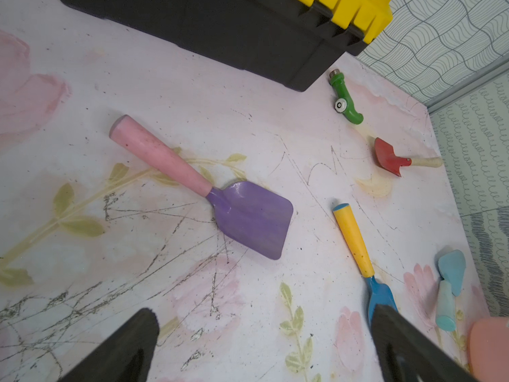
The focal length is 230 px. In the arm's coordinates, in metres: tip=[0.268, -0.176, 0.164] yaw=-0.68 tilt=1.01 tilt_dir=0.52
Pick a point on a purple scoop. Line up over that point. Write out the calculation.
Purple scoop: at (254, 213)
Going straight down, the gripper lands at: (185, 312)
Error right in the picture ≈ 0.061 m
Error up in the picture ≈ 0.097 m
Picture right, in the arm's axes = (cos(yaw), sin(yaw)) = (cos(-0.68), sin(-0.68)) = (0.778, -0.629)
Picture up, in the arm's axes = (-sin(yaw), cos(yaw)) = (0.629, 0.778)
Move = error right × picture right + error up × picture up = 0.061 × (0.778, -0.629) + 0.097 × (0.629, 0.778) = (0.108, 0.037) m
Goal = tip + move = (0.268, -0.176) + (0.108, 0.037) = (0.376, -0.139) m
Length of the move = √(0.108² + 0.037²) = 0.114 m
Already lined up (within 0.02 m)? 0.114 ≥ 0.02, so no
